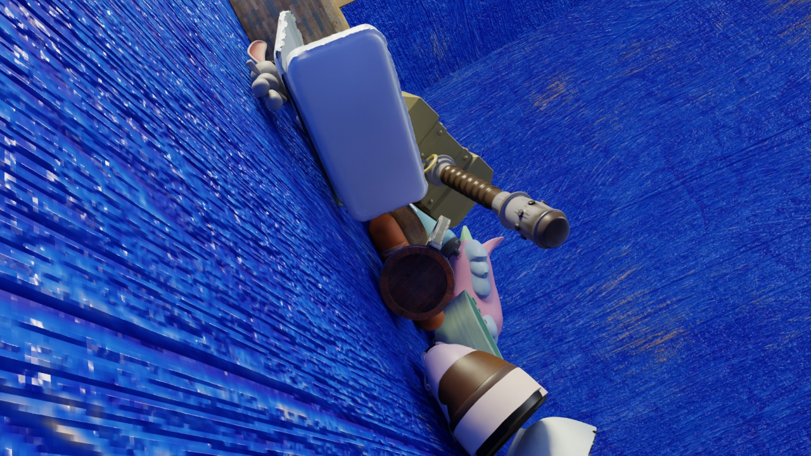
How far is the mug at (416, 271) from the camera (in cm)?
66.9
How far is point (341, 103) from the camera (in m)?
0.527
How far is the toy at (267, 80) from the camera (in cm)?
54.1
